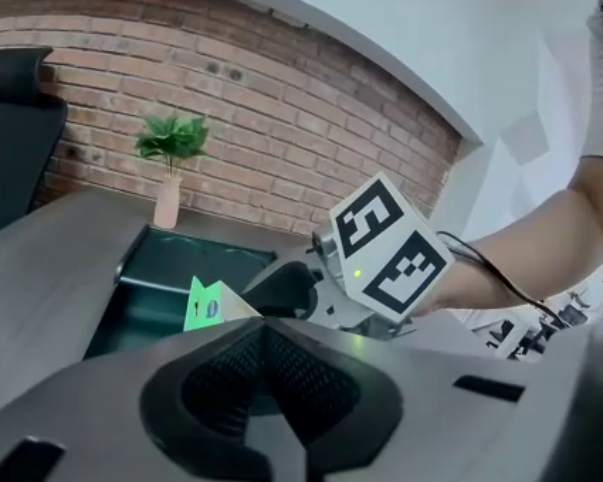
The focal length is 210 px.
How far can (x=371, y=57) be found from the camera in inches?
21.70

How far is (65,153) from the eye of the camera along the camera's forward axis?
39.2 centimetres

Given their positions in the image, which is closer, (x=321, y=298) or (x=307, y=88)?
(x=321, y=298)

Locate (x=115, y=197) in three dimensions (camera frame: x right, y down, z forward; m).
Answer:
(-0.556, -0.116, 0.485)

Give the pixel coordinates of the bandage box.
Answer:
(206,306)

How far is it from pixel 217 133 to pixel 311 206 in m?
0.42

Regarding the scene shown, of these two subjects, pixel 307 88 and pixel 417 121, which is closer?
pixel 307 88

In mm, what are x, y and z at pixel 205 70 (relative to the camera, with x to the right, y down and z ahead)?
(-265, -498, 457)

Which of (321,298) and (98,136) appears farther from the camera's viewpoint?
(98,136)

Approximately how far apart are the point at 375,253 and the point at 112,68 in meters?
0.80

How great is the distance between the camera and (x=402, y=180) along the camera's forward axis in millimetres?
897

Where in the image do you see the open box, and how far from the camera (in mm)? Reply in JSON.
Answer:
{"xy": [153, 278], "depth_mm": 225}

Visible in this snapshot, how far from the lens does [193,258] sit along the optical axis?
29.8cm

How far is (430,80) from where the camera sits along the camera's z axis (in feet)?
1.90

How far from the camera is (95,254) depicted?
28.6cm

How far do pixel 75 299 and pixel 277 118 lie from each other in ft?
2.23

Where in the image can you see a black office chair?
(6, 150)

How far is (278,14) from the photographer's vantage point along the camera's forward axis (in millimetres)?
434

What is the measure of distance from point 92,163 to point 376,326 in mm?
822

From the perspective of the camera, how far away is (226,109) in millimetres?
537
